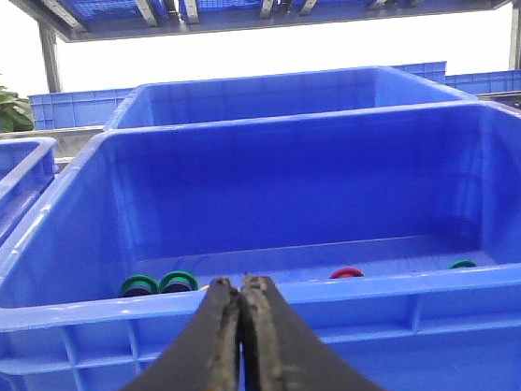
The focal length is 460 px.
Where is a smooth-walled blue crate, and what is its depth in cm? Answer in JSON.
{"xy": [188, 102], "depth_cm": 77.3}
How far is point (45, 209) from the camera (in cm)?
30.8
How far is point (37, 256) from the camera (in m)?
0.280
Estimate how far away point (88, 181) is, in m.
0.399
